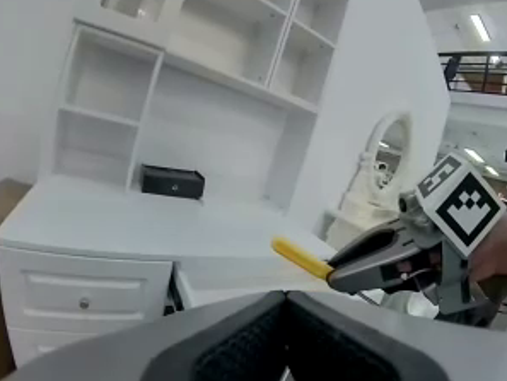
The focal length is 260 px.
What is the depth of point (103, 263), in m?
0.439
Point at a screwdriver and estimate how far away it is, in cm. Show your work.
Location: (301, 252)
Edge pixels: (272, 239), (328, 275)
Span in pixels = √((328 − 272)² + (275 − 239)²) = 67 px
True span ≈ 7.4 cm
Distance from the camera = focal length × true span / span in pixels = 260 × 7.4 / 67 = 28.7 cm
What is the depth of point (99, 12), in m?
0.563
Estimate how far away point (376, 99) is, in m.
1.587
